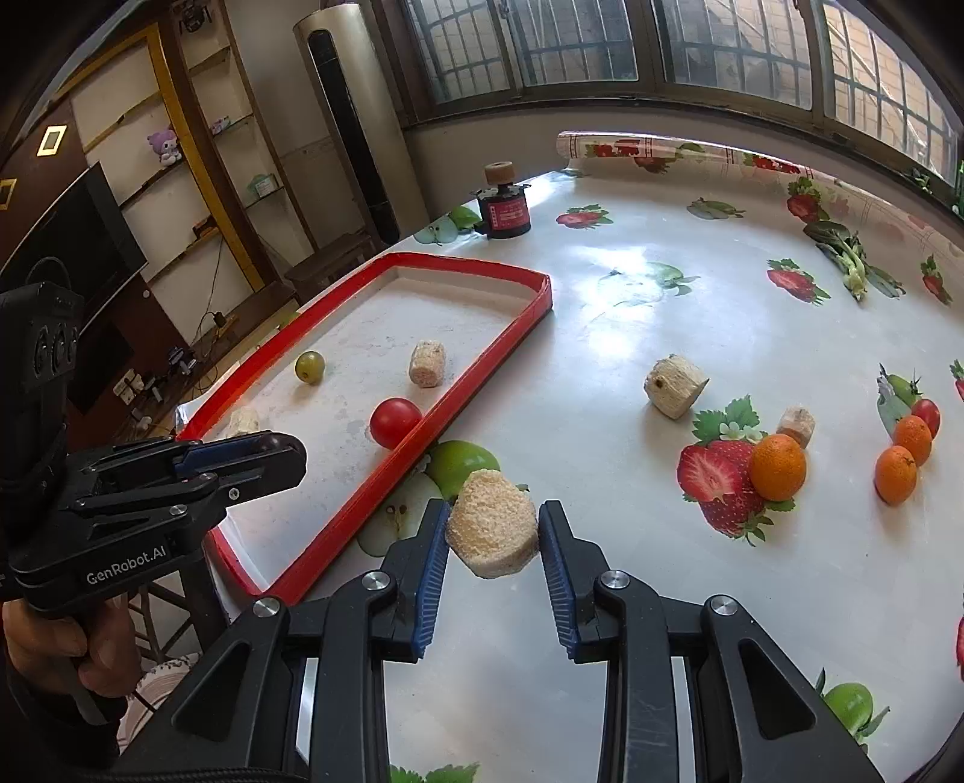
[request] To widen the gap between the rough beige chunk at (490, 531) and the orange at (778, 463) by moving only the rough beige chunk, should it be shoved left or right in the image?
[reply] Left.
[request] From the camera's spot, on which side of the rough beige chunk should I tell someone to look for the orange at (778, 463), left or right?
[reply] Right.
